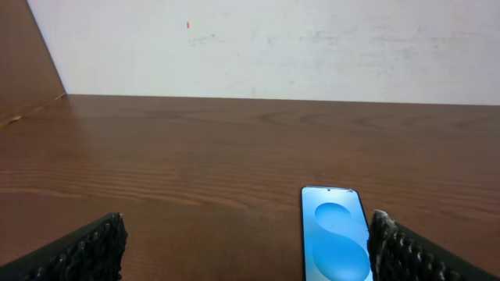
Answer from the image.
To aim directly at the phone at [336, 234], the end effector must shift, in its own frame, down.
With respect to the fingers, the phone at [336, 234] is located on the right.
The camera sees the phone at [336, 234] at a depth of 0.275 meters.
